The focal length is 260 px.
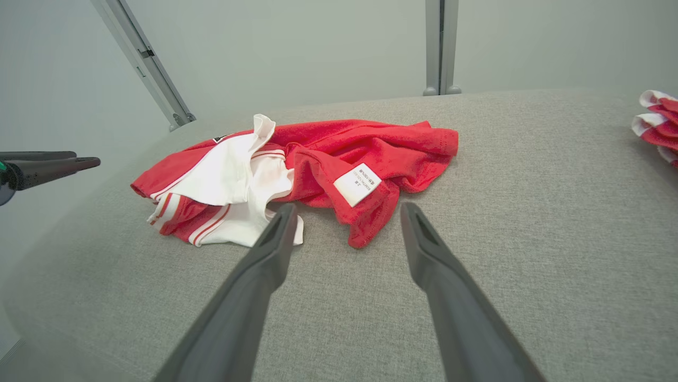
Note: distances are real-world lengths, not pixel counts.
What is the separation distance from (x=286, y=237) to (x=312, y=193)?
0.171 metres

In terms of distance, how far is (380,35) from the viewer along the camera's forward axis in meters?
0.730

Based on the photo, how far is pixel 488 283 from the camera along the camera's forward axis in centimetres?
19.4

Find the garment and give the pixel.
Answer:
[328, 154]

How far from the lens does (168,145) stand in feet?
1.785

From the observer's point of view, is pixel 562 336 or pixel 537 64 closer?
pixel 562 336

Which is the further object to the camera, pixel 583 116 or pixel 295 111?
pixel 295 111

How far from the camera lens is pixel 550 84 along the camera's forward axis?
677 millimetres

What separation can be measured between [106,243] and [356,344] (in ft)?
1.167

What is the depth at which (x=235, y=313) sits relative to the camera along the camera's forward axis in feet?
0.204

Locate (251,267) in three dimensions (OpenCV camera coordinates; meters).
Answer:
(-0.025, 0.023, 0.076)

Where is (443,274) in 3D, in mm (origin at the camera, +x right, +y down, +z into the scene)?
(31, 25, 76)

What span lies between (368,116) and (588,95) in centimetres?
30.9

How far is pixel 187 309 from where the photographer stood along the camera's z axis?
0.245m

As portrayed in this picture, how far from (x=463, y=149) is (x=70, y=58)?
1.032 metres

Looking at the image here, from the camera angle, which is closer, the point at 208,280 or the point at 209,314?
the point at 209,314

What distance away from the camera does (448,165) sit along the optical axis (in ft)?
0.947

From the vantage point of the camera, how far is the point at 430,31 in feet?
2.258
